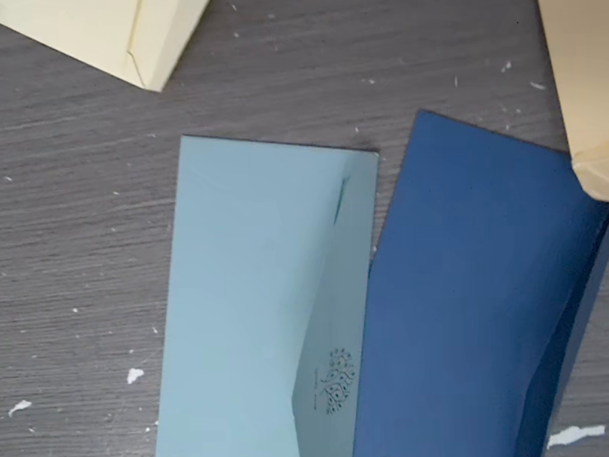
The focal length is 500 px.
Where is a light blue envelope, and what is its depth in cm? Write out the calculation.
Location: (274, 206)
Endpoints: (163, 362), (356, 378)
Apparent span = √((356 - 163)² + (378 - 362)²) = 194 px
Actual span ≈ 10.7 cm
Distance from the camera = focal length × actual span / apparent span = 500 × 10.7 / 194 = 27.6 cm
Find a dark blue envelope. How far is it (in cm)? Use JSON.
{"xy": [495, 246], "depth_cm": 25.3}
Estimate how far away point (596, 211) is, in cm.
24.5
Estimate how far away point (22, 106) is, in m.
0.295
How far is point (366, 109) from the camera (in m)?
0.264
